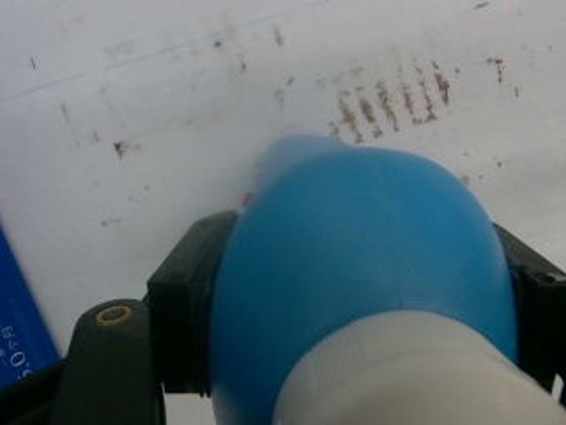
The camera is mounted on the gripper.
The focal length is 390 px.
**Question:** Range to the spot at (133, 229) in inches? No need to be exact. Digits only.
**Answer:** 9

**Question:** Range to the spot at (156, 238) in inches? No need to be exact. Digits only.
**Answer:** 9

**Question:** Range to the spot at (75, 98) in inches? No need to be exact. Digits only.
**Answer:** 8

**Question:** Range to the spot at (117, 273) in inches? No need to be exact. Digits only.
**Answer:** 9

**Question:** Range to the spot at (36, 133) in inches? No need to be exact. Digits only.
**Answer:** 8

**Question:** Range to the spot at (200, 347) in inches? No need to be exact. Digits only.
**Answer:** 3

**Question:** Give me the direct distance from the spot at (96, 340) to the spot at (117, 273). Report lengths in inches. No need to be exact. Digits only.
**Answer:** 7

